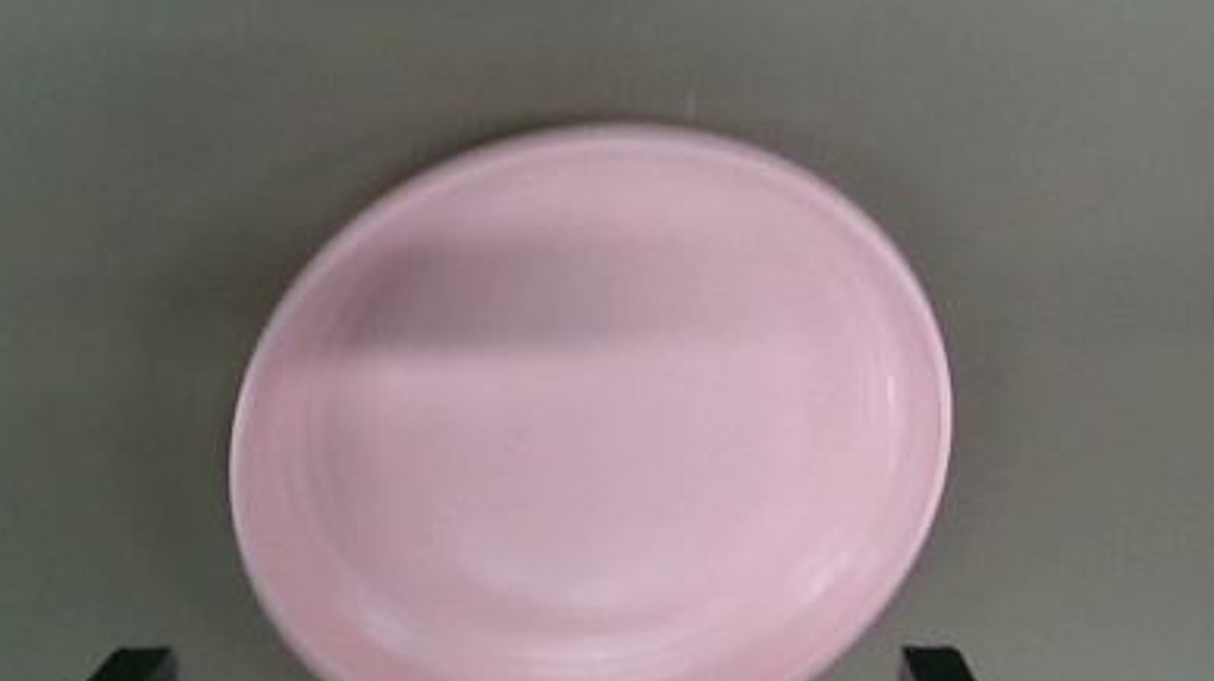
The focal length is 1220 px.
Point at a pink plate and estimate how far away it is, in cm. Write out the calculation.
Pixel: (591, 434)
Endpoints: (233, 444), (945, 444)
Apparent size = 945 − 233 = 712 px
Real size ≈ 19.4 cm
Depth = focal length × real size ÷ apparent size = 1220 × 19.4 ÷ 712 = 33.2 cm
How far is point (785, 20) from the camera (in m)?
0.320
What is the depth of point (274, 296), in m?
0.323
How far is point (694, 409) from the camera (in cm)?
35.3
